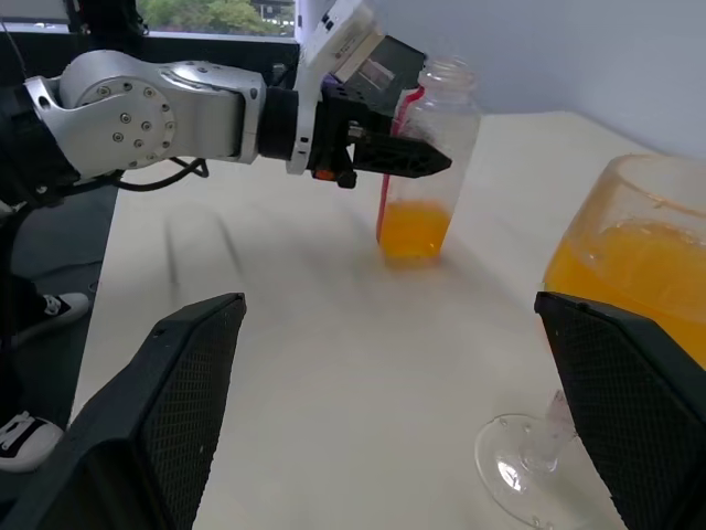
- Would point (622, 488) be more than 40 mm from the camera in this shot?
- yes
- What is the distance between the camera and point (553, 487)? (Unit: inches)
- 9.5 in
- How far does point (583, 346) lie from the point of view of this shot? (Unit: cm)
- 8.6 cm
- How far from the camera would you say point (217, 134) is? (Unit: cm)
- 29.0 cm
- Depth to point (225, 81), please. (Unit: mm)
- 283 mm
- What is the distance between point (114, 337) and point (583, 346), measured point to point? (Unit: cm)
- 31.2 cm
